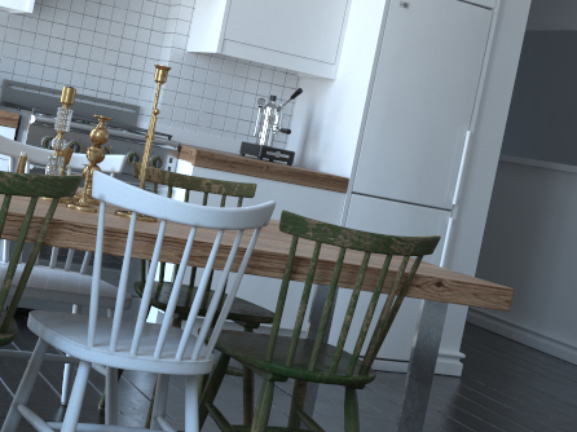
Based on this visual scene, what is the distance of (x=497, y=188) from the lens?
8.00 meters

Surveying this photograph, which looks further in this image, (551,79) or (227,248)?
(551,79)

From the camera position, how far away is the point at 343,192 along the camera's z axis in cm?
531

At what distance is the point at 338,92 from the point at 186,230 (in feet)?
8.99

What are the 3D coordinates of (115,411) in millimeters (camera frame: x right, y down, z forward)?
(-514, 581, 3387)

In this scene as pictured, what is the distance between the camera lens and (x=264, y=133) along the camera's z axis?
18.2ft

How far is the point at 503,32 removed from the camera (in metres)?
5.67

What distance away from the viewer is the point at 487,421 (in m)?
4.90

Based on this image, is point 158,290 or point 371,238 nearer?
point 371,238

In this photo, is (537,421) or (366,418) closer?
(366,418)

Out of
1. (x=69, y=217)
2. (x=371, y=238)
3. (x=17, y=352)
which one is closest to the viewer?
(x=69, y=217)

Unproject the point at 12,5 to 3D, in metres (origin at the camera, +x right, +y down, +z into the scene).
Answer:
(-1.23, -0.93, 4.96)

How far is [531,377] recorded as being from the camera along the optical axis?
6282 mm

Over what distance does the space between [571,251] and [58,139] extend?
4.89 metres

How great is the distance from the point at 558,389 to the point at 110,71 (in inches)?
111

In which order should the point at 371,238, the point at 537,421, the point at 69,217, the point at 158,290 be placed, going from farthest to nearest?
the point at 537,421, the point at 158,290, the point at 371,238, the point at 69,217

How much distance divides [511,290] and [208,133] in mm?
2857

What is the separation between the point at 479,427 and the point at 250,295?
1158 mm

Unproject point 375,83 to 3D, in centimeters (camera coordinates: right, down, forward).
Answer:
(40, -62, 530)

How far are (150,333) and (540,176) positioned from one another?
5.16 meters

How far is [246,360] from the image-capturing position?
288 centimetres

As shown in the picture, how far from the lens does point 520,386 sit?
594 cm

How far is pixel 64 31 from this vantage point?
546 centimetres
